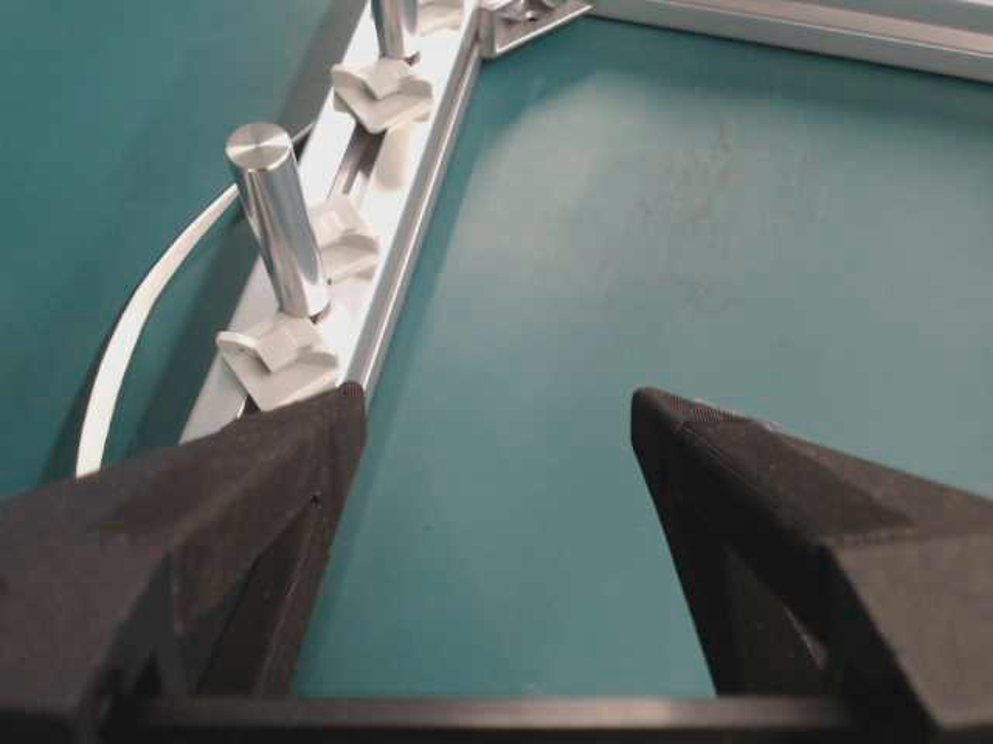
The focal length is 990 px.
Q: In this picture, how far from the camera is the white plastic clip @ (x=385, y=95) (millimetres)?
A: 251
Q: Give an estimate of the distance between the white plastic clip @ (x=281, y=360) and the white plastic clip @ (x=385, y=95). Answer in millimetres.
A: 81
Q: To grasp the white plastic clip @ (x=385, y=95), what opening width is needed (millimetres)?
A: 23
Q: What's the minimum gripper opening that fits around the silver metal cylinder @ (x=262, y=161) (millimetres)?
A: 11
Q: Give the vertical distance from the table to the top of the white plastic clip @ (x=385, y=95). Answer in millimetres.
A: 38
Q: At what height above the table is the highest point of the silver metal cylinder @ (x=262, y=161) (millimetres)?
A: 83
